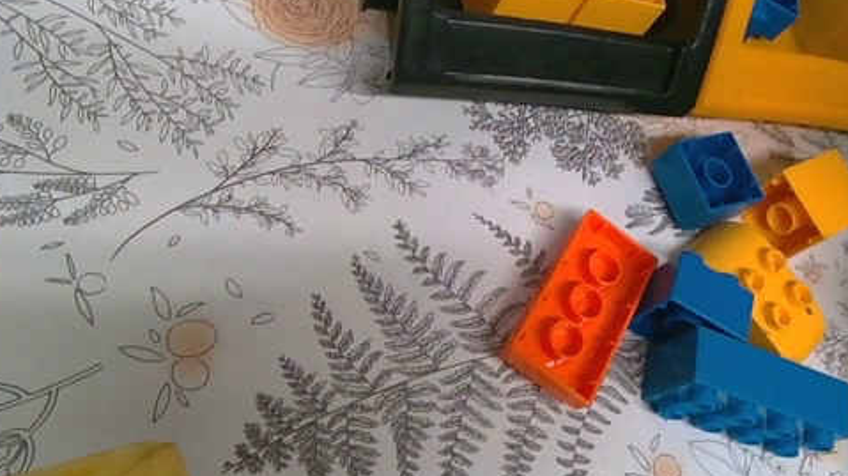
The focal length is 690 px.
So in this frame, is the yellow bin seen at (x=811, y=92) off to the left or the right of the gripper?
right
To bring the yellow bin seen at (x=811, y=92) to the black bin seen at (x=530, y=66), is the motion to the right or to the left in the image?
left
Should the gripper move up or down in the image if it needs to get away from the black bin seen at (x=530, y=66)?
down
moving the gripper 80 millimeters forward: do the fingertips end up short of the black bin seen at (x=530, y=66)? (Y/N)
Y
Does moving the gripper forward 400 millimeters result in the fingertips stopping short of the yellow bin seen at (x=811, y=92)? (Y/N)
N
